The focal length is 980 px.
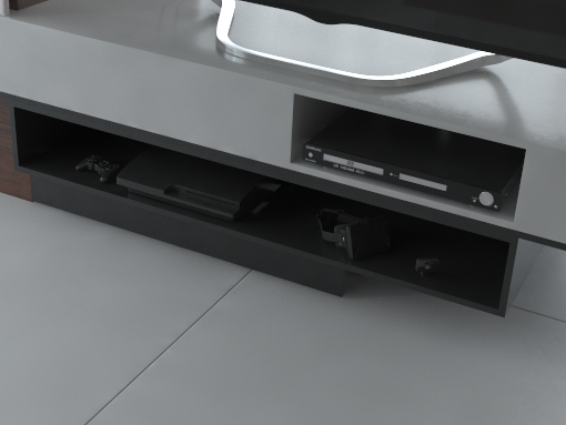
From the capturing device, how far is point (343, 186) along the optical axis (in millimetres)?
2020

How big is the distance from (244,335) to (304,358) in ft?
0.48

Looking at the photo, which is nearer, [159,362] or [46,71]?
[159,362]

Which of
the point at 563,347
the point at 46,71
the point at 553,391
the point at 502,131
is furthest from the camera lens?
the point at 46,71

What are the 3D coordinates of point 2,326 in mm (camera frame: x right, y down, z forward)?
(-576, 235, 2077)

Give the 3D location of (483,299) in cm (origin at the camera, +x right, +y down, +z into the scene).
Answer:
(41, 18, 200)

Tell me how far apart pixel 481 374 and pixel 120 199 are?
3.04 ft

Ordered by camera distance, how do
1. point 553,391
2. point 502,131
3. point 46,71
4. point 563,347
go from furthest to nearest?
point 46,71, point 563,347, point 553,391, point 502,131

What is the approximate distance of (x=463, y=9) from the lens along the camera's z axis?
1.96 m

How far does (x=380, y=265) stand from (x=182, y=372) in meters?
0.47

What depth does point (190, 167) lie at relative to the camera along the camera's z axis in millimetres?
2327

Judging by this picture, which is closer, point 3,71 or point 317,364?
point 317,364

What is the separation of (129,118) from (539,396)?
42.1 inches

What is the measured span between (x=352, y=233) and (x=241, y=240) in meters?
0.31

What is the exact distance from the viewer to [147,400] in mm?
1888

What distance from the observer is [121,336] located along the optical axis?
2060mm

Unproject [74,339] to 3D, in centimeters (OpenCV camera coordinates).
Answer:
(-42, 26, 205)

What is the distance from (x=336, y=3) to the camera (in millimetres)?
2085

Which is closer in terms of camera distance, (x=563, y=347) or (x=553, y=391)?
(x=553, y=391)

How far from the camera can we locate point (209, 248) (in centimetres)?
234

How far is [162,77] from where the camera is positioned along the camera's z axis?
83.6 inches

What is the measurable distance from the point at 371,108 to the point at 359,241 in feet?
1.08

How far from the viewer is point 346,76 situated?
2.01 meters
